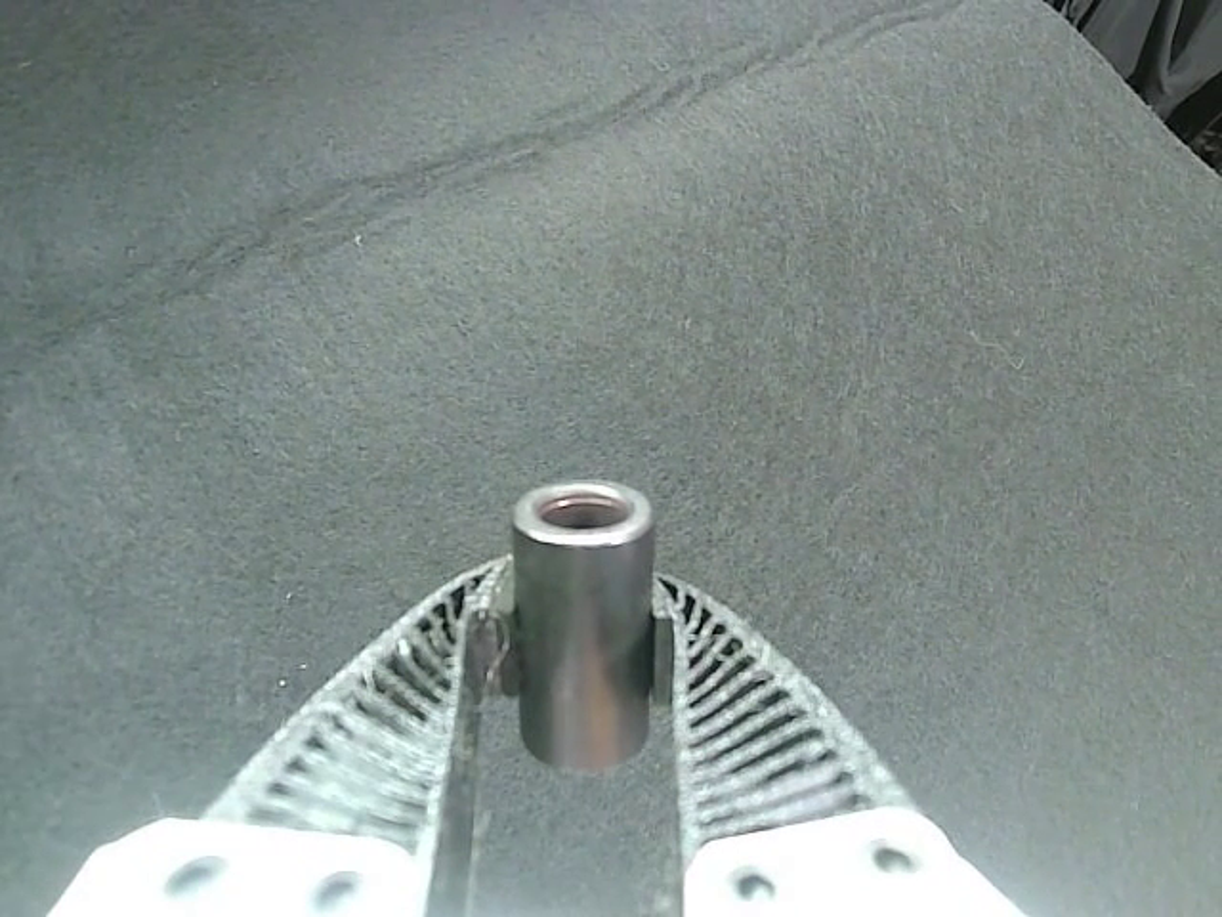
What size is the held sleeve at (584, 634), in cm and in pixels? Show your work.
Physical span ≈ 4.2 cm
Opposite edges: (584, 482), (584, 770)
Apparent span = 770 − 482 = 288 px
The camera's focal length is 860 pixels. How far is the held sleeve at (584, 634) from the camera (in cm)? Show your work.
Depth = focal length × physical span ÷ apparent span = 860 × 4.2 ÷ 288 = 12.5 cm
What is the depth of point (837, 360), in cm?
29.7
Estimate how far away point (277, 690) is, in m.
0.217
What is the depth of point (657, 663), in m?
0.125
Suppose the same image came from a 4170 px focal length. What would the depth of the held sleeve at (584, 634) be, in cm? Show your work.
Depth = focal length × physical span ÷ apparent span = 4170 × 4.2 ÷ 288 = 60.8 cm
